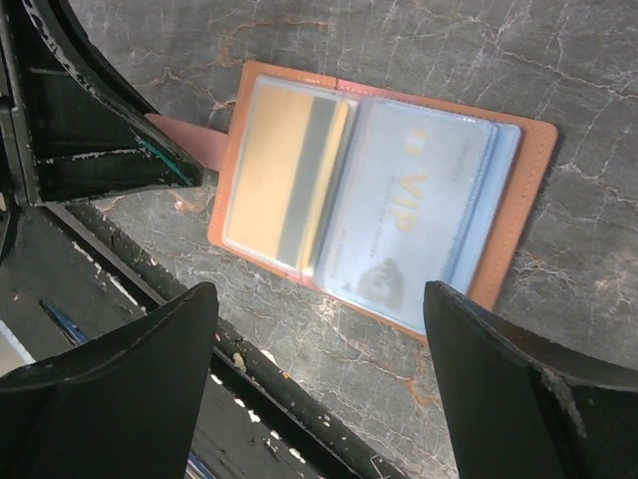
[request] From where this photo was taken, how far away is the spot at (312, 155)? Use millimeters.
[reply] ~212 millimeters.
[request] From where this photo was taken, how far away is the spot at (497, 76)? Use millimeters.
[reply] ~178 millimeters.
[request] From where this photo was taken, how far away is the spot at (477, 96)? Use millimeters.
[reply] ~182 millimeters.
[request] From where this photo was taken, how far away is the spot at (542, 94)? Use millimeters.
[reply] ~170 millimeters.
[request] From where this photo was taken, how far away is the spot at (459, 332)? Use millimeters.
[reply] ~111 millimeters.
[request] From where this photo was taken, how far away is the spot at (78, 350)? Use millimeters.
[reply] ~89 millimeters.
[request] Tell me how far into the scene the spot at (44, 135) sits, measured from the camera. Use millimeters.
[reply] ~195 millimeters.
